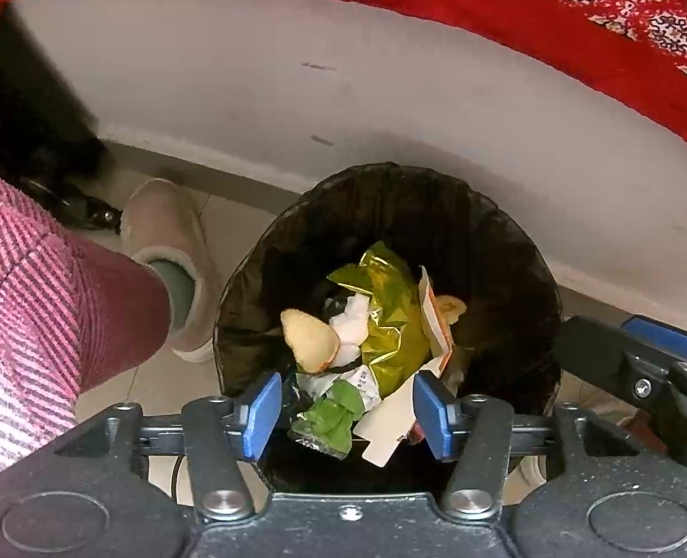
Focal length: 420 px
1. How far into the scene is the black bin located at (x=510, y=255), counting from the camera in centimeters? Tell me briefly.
Maybe 34.8 centimetres.
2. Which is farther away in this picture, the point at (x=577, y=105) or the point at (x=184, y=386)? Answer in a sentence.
The farther one is the point at (x=184, y=386).
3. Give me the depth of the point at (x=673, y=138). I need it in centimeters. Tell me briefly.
20.6 centimetres.
